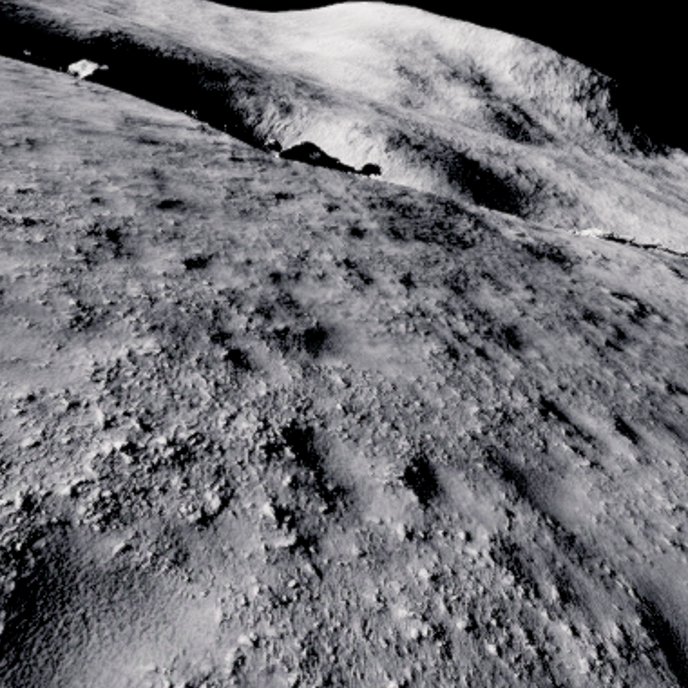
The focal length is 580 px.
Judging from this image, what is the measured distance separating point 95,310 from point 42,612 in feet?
10.6

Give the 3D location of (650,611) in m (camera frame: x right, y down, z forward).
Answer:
(2.19, 1.92, 4.38)

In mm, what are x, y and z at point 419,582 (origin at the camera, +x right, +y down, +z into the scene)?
(444, 1453, 3609)

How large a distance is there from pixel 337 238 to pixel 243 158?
208 inches

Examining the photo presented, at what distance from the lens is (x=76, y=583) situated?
8.61 feet

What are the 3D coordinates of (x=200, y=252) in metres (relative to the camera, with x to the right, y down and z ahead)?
(-1.95, -1.23, 7.63)

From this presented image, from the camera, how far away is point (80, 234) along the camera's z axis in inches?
259

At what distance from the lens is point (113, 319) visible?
16.9 ft

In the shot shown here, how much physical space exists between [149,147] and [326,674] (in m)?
11.9

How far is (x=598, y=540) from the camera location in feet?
16.4

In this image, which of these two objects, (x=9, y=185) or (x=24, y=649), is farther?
(x=9, y=185)

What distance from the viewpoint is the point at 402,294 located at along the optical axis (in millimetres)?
9453

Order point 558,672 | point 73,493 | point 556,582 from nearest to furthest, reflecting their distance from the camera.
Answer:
point 73,493 → point 558,672 → point 556,582

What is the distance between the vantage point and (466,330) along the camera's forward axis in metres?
8.97

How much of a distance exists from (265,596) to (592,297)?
13.3 meters

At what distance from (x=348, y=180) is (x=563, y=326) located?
8.81 meters

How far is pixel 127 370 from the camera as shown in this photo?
4476 mm

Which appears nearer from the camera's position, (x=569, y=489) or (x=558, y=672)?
(x=558, y=672)

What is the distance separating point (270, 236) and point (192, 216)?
137cm

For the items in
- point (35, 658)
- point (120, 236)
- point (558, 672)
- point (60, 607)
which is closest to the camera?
point (35, 658)

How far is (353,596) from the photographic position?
10.7 ft

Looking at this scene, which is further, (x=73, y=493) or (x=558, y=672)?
(x=558, y=672)

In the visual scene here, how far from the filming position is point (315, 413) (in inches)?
196
